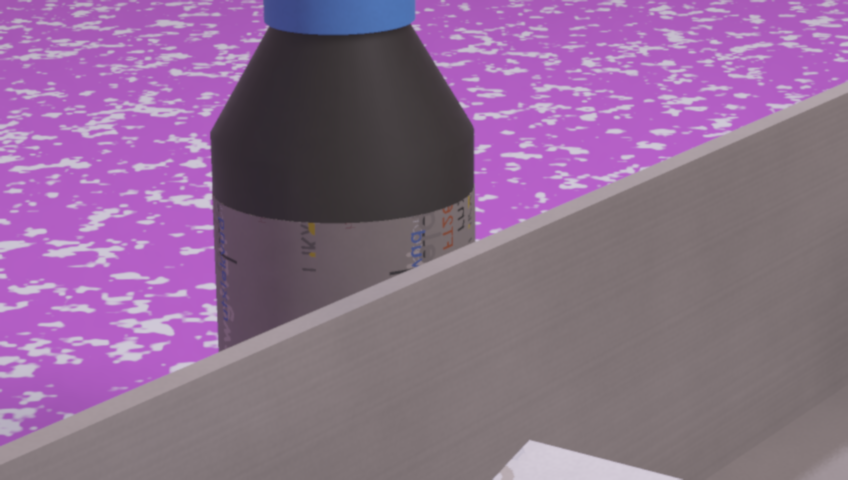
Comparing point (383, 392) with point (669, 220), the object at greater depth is point (669, 220).
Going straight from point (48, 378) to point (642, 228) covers 17.8 cm.
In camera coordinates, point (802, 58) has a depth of 87.5 cm.
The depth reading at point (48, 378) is 54.6 cm.
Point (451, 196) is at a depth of 43.8 cm.
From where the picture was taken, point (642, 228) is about 43.5 cm away.
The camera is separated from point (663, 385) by 45.3 cm.
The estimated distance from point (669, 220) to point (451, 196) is 4.4 cm.
